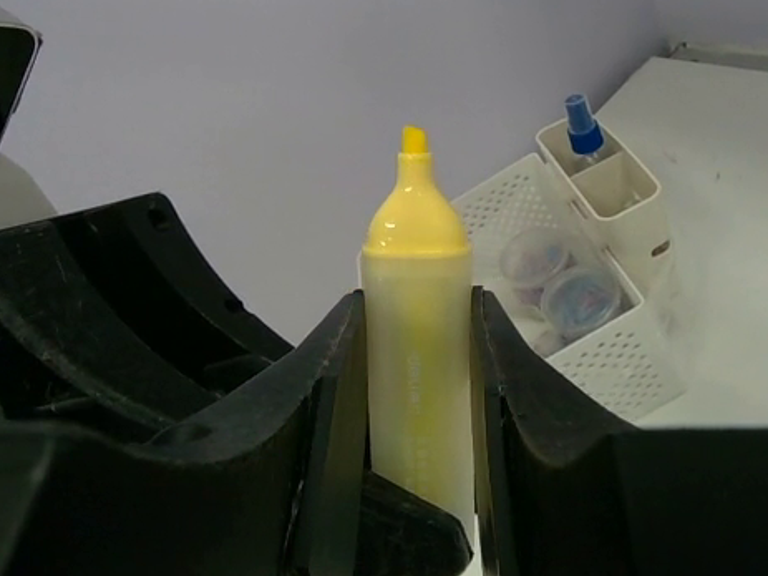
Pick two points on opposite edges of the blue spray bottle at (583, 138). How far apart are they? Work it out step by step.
Real size ≈ 5.2 cm
Edges: (565, 97), (594, 163)
Size in pixels = √((594 − 565)² + (163 − 97)²) = 72 px
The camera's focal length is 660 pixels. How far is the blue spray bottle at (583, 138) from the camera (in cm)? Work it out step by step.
Depth = focal length × real size ÷ size in pixels = 660 × 5.2 ÷ 72 = 47.7 cm
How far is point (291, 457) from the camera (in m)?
0.071
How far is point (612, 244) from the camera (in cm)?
41.2
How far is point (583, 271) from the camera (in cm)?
49.5
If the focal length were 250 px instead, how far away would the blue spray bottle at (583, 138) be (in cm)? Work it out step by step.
Depth = focal length × real size ÷ size in pixels = 250 × 5.2 ÷ 72 = 18.1 cm
